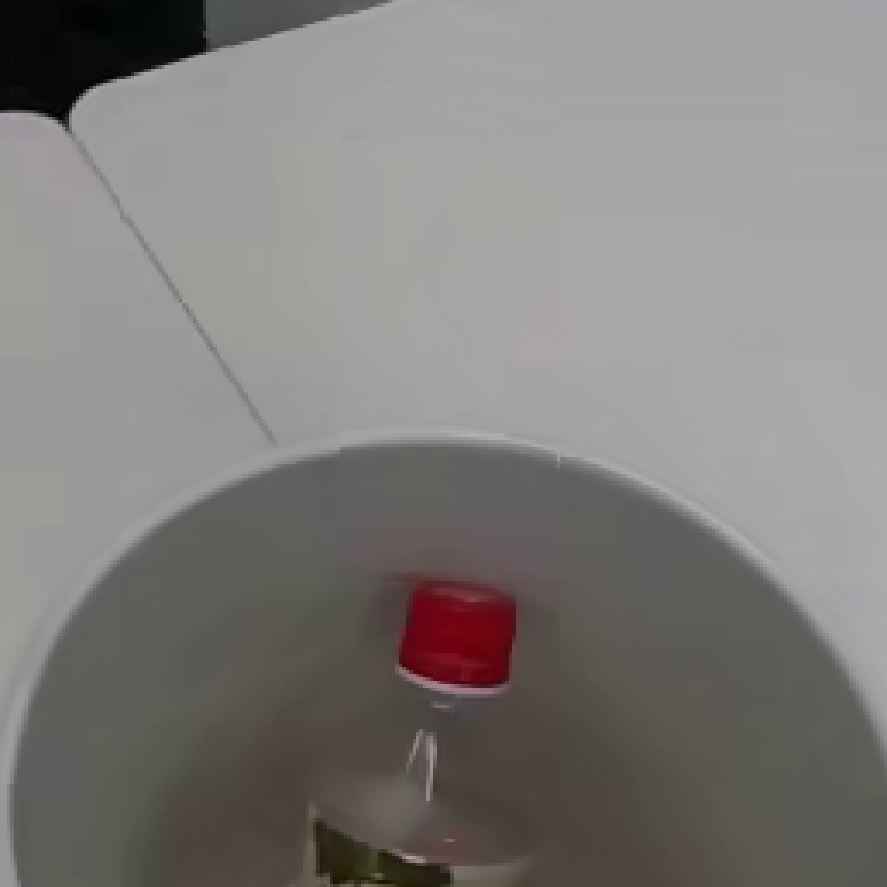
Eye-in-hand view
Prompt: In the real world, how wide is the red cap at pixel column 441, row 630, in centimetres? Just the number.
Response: 3.0

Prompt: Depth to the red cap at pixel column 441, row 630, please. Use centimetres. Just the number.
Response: 37.9

